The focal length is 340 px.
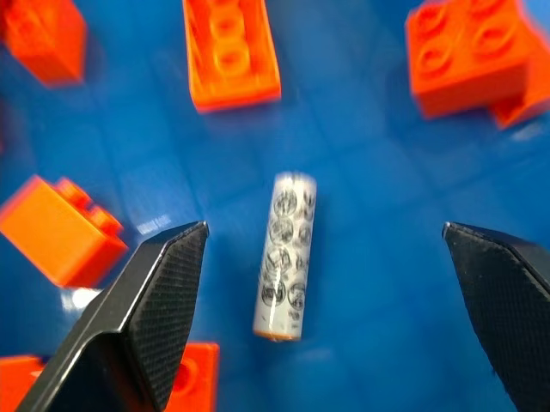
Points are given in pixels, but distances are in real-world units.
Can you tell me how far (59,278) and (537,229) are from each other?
0.154 metres

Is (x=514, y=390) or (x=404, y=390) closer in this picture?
(x=514, y=390)

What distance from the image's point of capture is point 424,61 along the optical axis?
0.114 metres

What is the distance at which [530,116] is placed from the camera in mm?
123

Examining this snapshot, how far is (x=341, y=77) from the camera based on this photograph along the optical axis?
136 mm

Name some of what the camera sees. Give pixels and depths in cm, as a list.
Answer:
- battery [285,254]: 10.2 cm

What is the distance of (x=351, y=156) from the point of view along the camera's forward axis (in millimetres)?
126

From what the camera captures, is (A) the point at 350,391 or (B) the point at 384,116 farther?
(B) the point at 384,116

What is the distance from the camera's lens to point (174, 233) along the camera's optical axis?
0.085 metres

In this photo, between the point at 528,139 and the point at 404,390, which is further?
the point at 528,139

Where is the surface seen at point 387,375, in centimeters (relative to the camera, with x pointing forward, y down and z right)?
(10.3, 5.2, 3.6)

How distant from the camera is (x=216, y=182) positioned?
0.410 ft

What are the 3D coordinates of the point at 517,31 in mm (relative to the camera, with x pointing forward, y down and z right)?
(102, -53, 75)

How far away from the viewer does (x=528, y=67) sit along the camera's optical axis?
0.105 m

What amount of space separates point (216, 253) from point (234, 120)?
2.05 inches

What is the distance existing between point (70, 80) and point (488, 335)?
170 mm

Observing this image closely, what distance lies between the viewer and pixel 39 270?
116 millimetres
